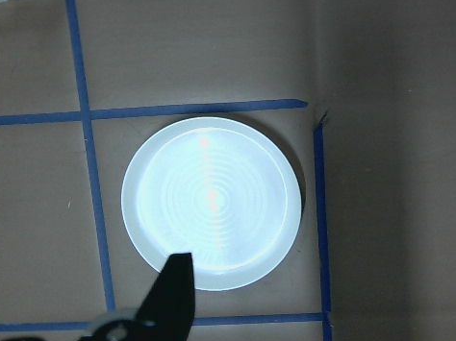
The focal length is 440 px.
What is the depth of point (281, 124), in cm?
45.1
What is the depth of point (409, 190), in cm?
45.8
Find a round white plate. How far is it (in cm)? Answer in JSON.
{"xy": [211, 191], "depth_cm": 45.9}
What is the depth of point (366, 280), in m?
0.475
